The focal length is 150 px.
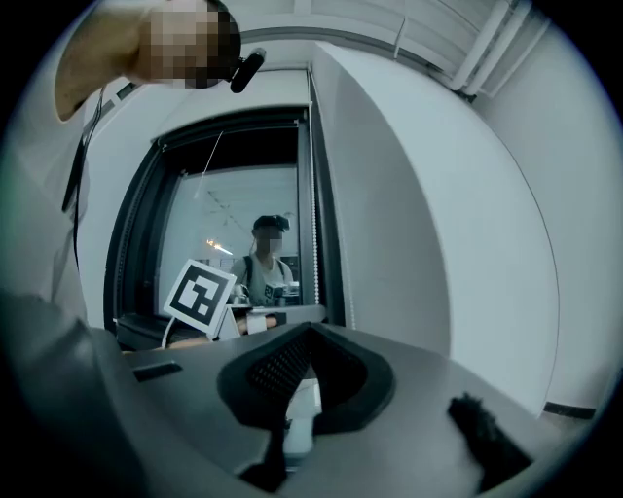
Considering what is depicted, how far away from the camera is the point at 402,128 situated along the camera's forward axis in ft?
0.345

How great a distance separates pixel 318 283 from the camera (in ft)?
1.059

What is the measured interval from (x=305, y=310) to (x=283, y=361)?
0.353 ft

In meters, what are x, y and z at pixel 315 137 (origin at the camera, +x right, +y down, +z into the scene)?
(0.010, -0.347, 0.394)

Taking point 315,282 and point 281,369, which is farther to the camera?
point 315,282

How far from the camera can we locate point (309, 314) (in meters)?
0.179

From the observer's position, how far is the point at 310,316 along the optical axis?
179 millimetres

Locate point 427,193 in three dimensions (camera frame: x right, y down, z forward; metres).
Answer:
(0.083, -0.040, 0.086)

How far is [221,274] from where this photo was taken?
0.144 m

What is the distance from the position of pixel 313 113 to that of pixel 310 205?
1.325ft

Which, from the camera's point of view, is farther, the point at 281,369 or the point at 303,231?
the point at 303,231

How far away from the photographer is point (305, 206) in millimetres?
369

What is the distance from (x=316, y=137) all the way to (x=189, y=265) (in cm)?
47.1

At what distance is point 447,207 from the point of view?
0.079 metres

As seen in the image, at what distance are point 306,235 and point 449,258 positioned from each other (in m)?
0.296

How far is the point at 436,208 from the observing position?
8.2cm
